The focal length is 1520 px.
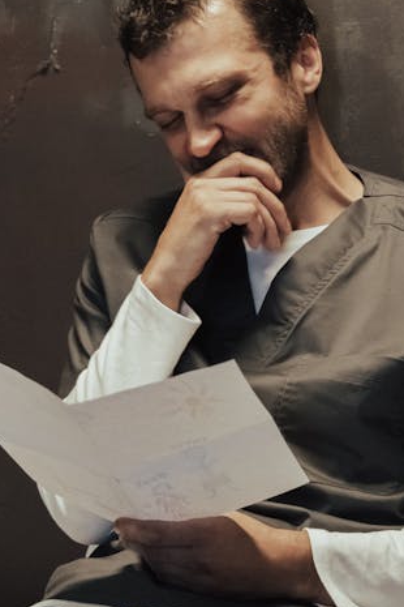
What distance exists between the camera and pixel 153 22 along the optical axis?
5.73ft

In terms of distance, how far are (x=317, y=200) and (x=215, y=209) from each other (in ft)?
0.54

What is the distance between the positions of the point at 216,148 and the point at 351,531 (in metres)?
0.45

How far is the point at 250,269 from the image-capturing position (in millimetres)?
1757

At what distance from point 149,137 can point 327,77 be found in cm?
27

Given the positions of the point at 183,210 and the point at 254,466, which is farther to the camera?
the point at 183,210

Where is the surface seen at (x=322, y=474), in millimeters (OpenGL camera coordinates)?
(129, -183, -1646)

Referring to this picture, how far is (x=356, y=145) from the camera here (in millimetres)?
1966

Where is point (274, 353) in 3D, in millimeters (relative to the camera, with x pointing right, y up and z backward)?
(80, -54, -1685)

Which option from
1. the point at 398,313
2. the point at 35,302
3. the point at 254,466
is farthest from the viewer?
the point at 35,302

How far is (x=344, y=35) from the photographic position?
1953 millimetres

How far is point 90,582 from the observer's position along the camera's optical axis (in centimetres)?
164

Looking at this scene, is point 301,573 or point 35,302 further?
point 35,302

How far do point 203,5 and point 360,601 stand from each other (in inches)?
27.0

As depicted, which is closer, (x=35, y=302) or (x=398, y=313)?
(x=398, y=313)

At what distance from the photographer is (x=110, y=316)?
1809mm

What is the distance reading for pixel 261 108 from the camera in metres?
1.71

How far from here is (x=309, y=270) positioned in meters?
1.69

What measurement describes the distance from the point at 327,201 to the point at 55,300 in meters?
0.56

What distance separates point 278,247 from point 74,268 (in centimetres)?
52

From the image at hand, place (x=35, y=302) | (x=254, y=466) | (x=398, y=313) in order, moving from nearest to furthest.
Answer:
(x=254, y=466) → (x=398, y=313) → (x=35, y=302)

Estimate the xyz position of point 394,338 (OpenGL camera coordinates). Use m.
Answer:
(0.21, -0.04, -1.64)

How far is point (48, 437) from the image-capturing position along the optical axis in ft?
4.68
